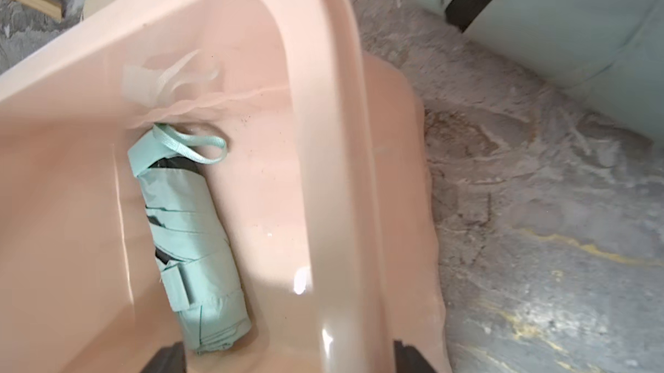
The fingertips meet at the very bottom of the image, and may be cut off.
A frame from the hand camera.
Measured against the claw, the mint-green fabric umbrella at pixel 195,258 lies left.
